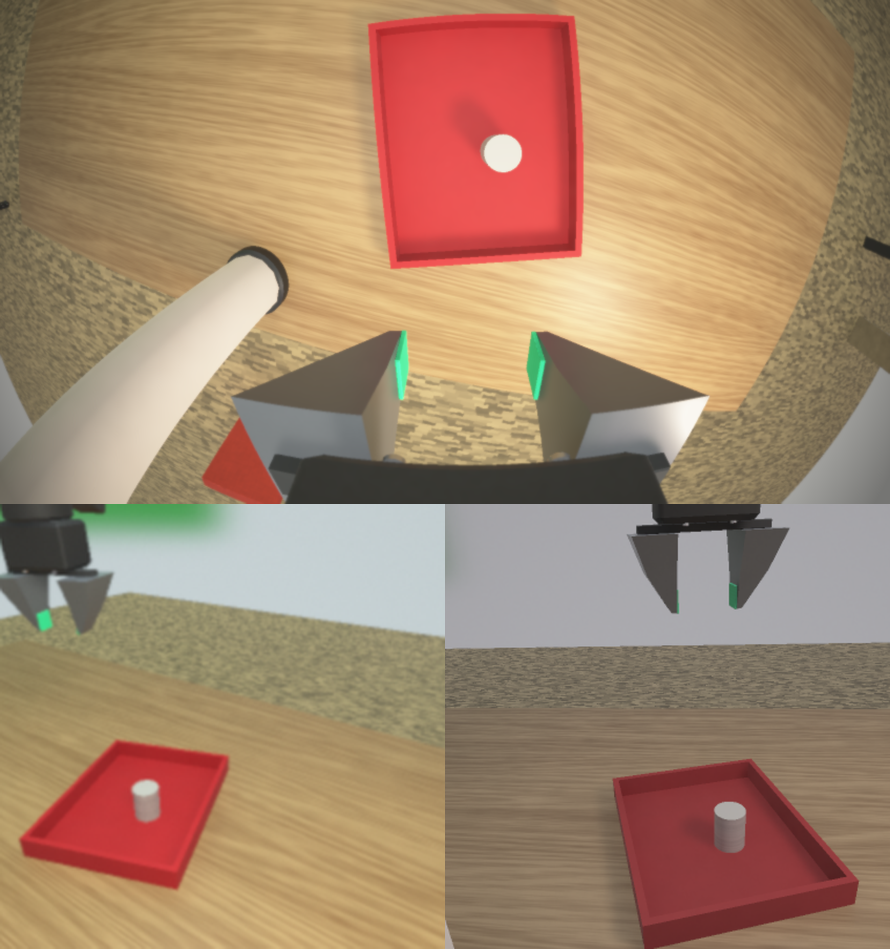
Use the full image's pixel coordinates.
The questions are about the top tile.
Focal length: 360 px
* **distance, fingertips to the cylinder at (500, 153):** 24.7 cm
